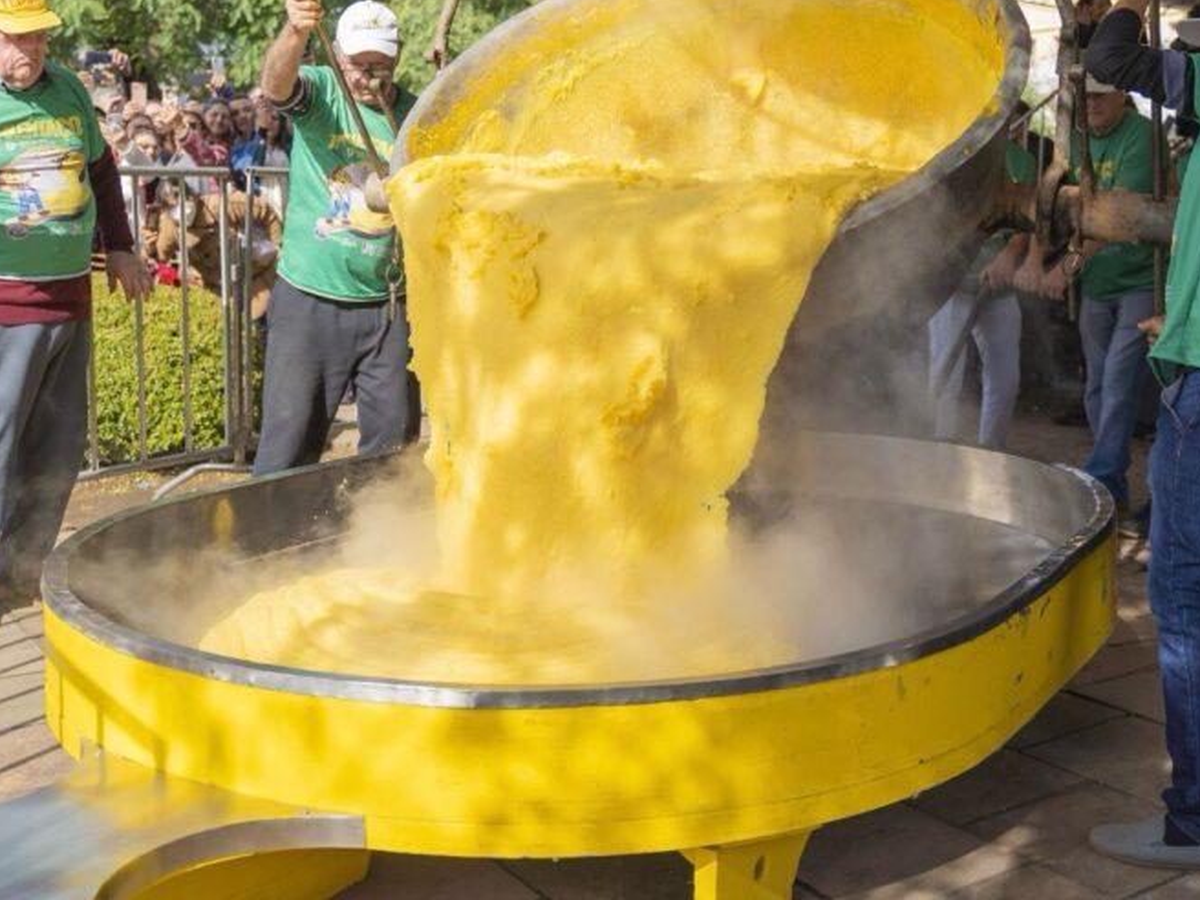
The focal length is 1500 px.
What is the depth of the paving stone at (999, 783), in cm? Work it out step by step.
Opposite edges: (916, 801), (1081, 782)
Real span ≈ 39.1 cm
Span in the image = √((1081 - 916)² + (801 - 782)²) = 166 px
Distance from the camera = focal length × real span / span in the image = 1500 × 39.1 / 166 = 353.3 cm
